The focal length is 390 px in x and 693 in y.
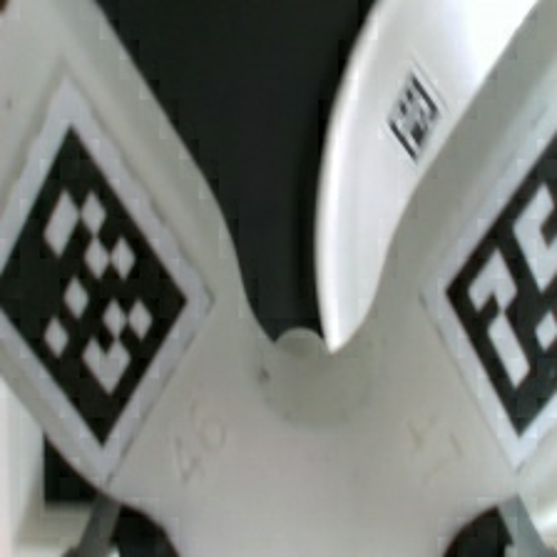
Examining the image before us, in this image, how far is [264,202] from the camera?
215mm

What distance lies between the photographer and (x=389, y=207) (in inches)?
8.41

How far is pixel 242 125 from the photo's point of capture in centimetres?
21.2

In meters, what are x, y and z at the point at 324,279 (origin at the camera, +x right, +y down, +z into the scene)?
(0.022, 0.002, 0.203)

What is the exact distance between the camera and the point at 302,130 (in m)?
0.213

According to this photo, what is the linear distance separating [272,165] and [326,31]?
4.9 cm

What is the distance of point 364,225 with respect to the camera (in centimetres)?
21.3

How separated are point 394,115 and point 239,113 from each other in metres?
0.083

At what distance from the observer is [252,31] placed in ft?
0.684

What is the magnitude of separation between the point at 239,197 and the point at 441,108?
0.112 metres

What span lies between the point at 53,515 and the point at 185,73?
0.504 feet

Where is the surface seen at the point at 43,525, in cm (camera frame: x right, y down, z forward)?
(-12.8, 7.6, 21.0)

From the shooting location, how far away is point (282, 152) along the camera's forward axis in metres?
0.213

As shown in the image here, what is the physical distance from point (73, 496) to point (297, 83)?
0.179 meters

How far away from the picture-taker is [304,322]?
221 mm

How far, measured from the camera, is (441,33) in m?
0.208

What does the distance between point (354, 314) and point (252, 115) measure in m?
0.082

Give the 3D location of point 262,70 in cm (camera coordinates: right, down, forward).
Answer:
(-1.1, -6.1, 21.0)
